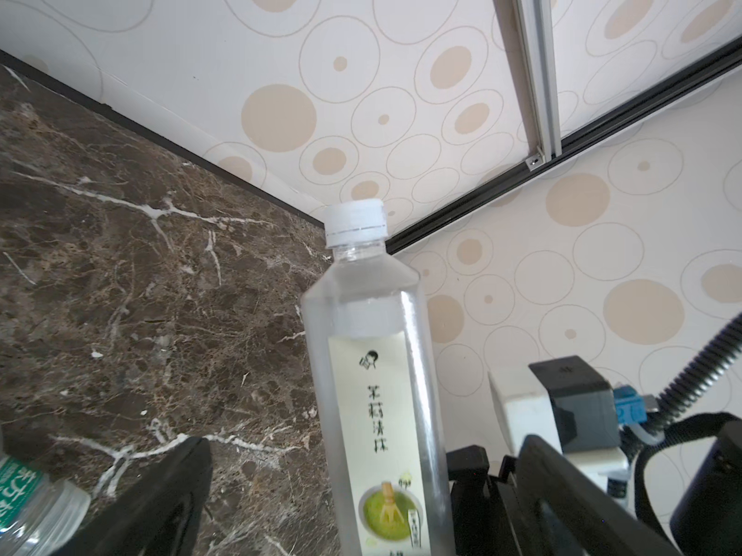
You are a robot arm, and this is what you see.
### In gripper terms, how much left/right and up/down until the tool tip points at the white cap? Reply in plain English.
0.005 metres to the left and 0.055 metres up, then it's aligned.

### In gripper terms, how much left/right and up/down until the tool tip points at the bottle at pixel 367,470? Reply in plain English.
0.003 metres to the right and 0.018 metres down, then it's aligned.

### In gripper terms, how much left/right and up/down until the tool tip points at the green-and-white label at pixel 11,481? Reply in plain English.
0.179 metres to the left and 0.071 metres down, then it's aligned.

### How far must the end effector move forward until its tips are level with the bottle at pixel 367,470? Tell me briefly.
0.008 metres in the pointing direction.

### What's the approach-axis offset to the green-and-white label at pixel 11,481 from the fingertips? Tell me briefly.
Around 0.039 metres forward.

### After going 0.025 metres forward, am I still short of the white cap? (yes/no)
yes

